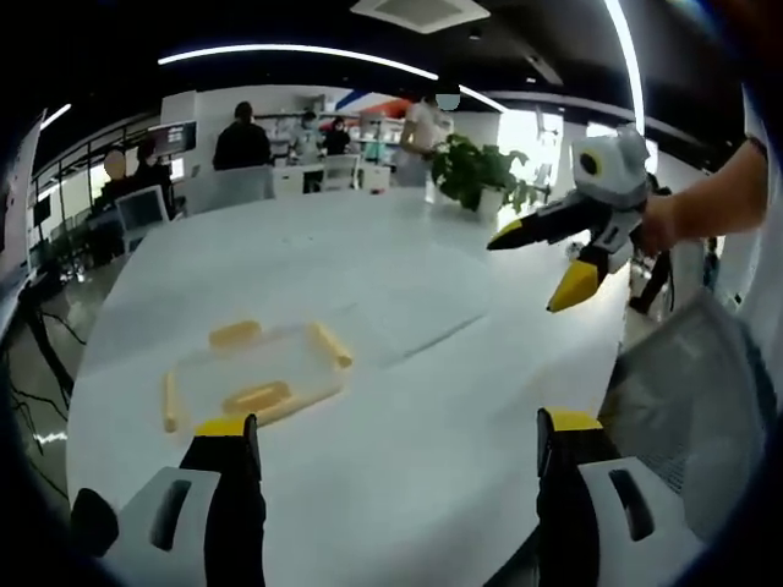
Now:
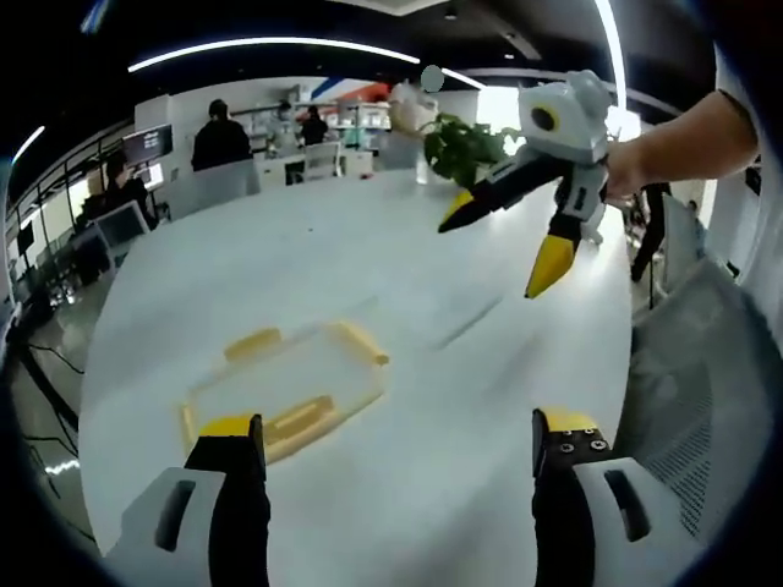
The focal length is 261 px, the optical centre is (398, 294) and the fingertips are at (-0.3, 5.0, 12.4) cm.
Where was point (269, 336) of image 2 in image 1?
[250, 330]
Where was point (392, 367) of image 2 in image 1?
[353, 369]
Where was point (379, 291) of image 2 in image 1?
[361, 299]
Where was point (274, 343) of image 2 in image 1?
[254, 336]
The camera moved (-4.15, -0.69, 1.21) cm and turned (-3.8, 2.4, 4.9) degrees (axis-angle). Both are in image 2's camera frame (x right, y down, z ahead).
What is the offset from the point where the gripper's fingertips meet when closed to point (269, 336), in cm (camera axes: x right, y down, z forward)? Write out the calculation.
Same point in image 1: (250, 330)
Lens distortion: too large to triangulate
Estimated depth ≈ 22.5 cm
Right of the camera ≈ -12.3 cm
Down from the camera ≈ 4.1 cm
Offset = (right, down, depth) - fingertips = (-12.3, 4.1, 22.5) - (-0.3, 5.0, 12.4) = (-12.0, -0.9, 10.1) cm
Would closing now pinch that exact spot? no
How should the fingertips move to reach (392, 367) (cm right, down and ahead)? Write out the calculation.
Same point in image 1: (353, 369)
Lens distortion: small
Corrected for the turn = (353, 369) rotated by (3.8, -2.4, -4.9) degrees = (348, 355)
Parallax in x = 348 - 392 = -44 px
Pixels from centre = 348 - 398 = -50 px
Depth = (focal length · move right - pixels from centre · move ahead) / parallax = (261 · (-4.15) - (-50) · 1.21) / (-44) = (-1083.15 - (-60.5)) / (-44) = -1022.65 / (-44) = 23.2 cm
Right of the camera ≈ -0.6 cm
Down from the camera ≈ 6.7 cm
Offset = (right, down, depth) - fingertips = (-0.6, 6.7, 23.2) - (-0.3, 5.0, 12.4) = (-0.3, 1.7, 10.8) cm
Would closing now pinch that exact spot? no
